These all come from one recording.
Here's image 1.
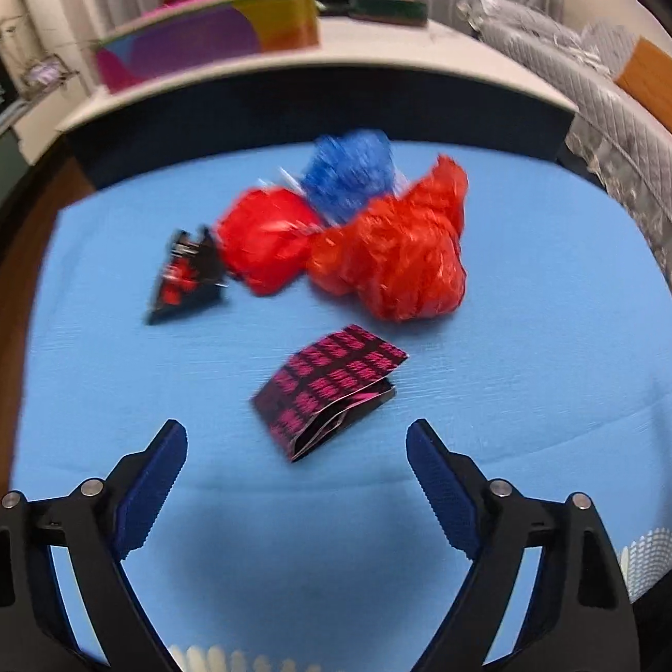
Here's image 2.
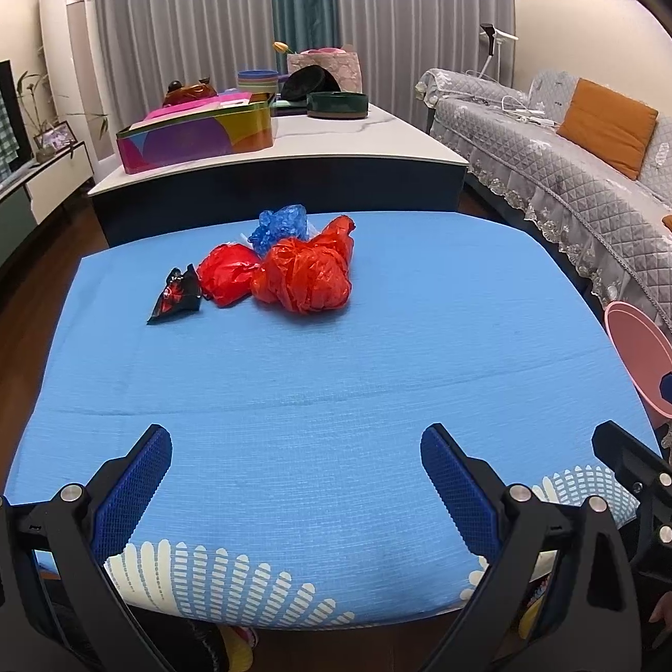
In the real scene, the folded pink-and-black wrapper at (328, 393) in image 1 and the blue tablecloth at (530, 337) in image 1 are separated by 15.4 cm, point to point.
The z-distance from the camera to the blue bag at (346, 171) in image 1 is 18.3 cm.
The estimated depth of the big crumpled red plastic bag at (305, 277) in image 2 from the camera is 27.5 cm.
